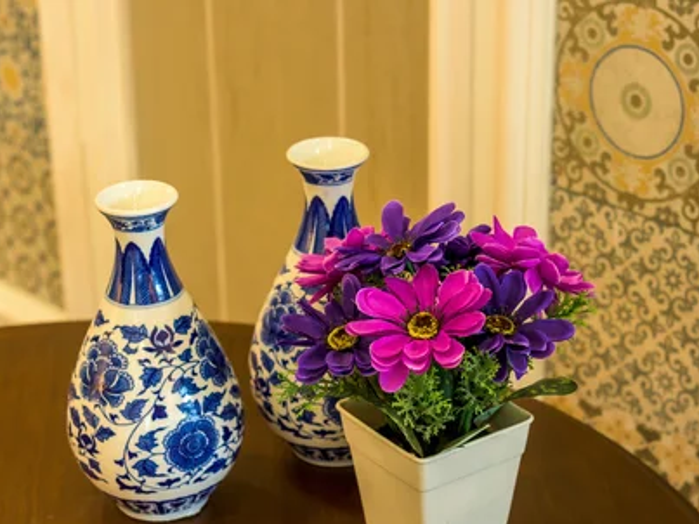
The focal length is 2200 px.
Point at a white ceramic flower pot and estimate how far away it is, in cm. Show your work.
Pixel: (436, 484)
Opposite edges: (358, 481), (512, 490)
Size in the image = √((512 - 358)² + (490 - 481)²) = 154 px
Actual size ≈ 8.5 cm
Distance = focal length × actual size / size in the image = 2200 × 8.5 / 154 = 121.4 cm
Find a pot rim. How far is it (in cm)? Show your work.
Pixel: (434, 457)
Opposite edges: (344, 415), (529, 424)
Size in the image = √((529 - 344)² + (424 - 415)²) = 185 px
Actual size ≈ 10.4 cm
Distance = focal length × actual size / size in the image = 2200 × 10.4 / 185 = 123.7 cm
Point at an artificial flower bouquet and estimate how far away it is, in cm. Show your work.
Pixel: (432, 323)
Opposite edges: (293, 340), (592, 302)
Size in the image = √((592 - 293)² + (340 - 302)²) = 301 px
Actual size ≈ 15.7 cm
Distance = focal length × actual size / size in the image = 2200 × 15.7 / 301 = 114.8 cm
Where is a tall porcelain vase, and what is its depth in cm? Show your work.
Pixel: (151, 375)
Opposite edges: (134, 181), (162, 517)
Size in the image = √((162 - 134)² + (517 - 181)²) = 337 px
Actual size ≈ 19.0 cm
Distance = focal length × actual size / size in the image = 2200 × 19.0 / 337 = 124.0 cm
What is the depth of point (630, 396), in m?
1.58
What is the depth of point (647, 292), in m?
1.54
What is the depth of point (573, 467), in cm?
132.4
